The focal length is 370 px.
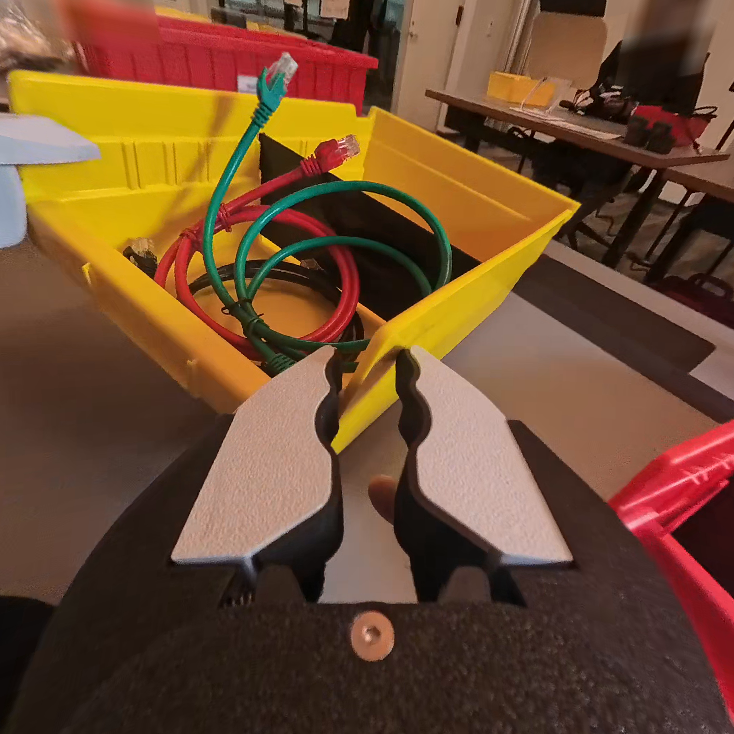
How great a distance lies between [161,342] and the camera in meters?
0.160

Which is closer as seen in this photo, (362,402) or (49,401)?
(362,402)

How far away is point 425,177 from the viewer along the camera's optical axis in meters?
0.342

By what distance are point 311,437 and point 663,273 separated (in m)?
2.057

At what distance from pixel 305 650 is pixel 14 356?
312 mm

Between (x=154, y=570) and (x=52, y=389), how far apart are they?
24.3 centimetres

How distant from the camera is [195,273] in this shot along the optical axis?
26.5cm

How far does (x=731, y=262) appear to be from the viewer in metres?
2.673

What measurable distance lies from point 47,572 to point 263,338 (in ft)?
0.459

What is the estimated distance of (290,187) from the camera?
27.7 cm

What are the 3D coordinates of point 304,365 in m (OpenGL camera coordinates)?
(-0.020, 0.000, -0.114)

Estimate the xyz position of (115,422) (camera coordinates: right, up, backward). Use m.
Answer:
(-0.152, -0.034, -0.225)

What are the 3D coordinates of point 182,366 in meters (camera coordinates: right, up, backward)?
(-0.078, 0.000, -0.158)

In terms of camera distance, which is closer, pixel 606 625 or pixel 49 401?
pixel 606 625

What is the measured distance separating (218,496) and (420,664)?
0.047 metres

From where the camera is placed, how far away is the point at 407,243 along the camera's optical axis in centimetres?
24.4

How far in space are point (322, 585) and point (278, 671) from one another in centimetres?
14.4

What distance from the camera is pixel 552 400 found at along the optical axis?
29.2 centimetres

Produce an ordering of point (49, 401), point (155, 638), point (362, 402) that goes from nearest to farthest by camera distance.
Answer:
point (155, 638) → point (362, 402) → point (49, 401)

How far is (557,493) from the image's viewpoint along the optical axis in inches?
2.87

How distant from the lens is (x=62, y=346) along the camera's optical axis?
0.266 metres

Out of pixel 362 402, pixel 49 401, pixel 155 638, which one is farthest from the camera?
pixel 49 401

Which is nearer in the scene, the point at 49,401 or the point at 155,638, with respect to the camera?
the point at 155,638
